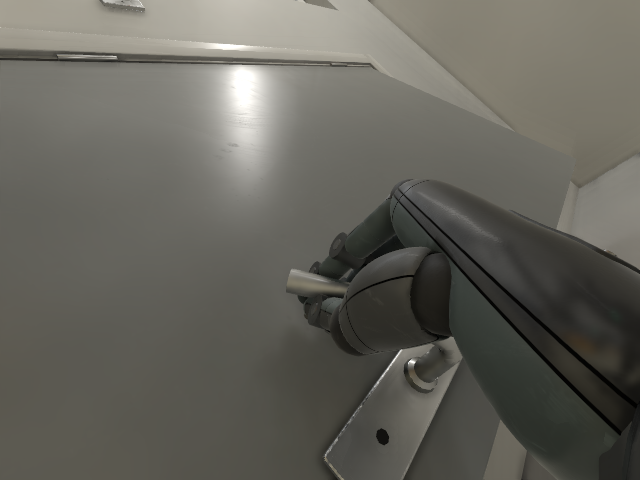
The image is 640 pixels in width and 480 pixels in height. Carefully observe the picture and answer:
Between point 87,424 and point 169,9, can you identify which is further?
point 169,9

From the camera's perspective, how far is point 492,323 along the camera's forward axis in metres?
0.06

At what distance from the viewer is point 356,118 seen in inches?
24.27

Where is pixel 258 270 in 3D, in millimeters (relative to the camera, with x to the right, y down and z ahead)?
(-56, 28, 250)

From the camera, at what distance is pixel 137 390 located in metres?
0.17

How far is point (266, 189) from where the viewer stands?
343mm

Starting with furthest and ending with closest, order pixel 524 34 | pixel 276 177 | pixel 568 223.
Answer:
pixel 524 34
pixel 568 223
pixel 276 177

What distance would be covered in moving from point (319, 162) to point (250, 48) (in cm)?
54.7

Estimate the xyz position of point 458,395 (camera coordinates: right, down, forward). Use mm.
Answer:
(105, 118, 209)

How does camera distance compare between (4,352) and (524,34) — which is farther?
(524,34)

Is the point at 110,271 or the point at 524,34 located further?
the point at 524,34

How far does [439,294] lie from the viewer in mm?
80

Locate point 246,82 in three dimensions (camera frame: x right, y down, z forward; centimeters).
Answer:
(-16.6, -35.6, 62.0)

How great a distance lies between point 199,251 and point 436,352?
0.21m

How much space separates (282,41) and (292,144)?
2.168ft

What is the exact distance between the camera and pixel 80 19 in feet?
1.80

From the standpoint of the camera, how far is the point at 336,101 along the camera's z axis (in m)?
0.67

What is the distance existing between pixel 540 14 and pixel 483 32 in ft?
0.78

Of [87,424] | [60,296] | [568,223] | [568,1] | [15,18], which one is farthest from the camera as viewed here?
[568,1]

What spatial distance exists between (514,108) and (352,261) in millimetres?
1817

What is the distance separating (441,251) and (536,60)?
186.3cm

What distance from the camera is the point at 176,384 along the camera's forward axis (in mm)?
172

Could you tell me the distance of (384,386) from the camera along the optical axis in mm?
196
